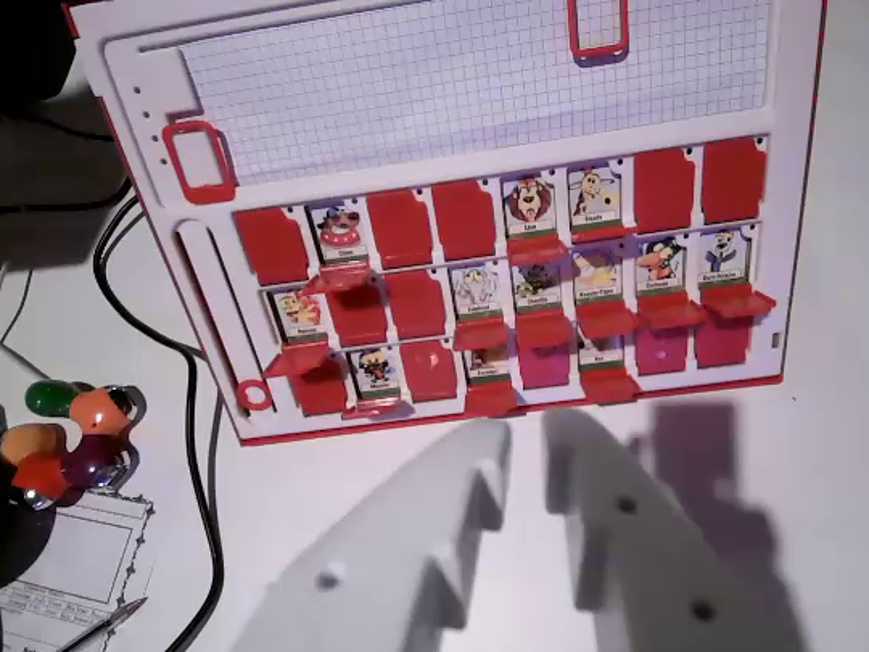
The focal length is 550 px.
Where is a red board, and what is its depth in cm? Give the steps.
Position in the image: (153, 97)
Edges: (150, 221), (798, 221)
Apparent span = 798 - 150 = 648 px
True span: about 30.5 cm
Depth = focal length * true span / apparent span = 550 * 30.5 / 648 = 25.9 cm
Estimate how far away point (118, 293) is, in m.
0.370
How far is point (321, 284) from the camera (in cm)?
26.4
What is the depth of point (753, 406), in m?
0.309
